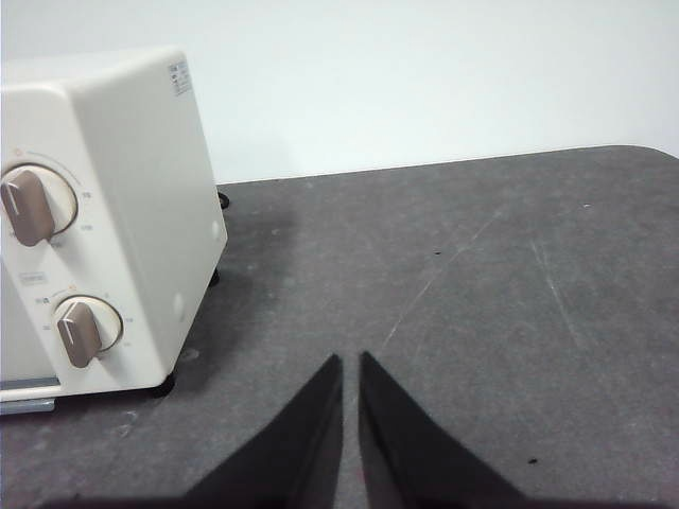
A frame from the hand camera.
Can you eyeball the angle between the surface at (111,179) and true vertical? Approx. 1 degree
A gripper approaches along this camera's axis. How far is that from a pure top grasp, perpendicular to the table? Approx. 63 degrees
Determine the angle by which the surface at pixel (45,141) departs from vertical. Approx. 1 degree
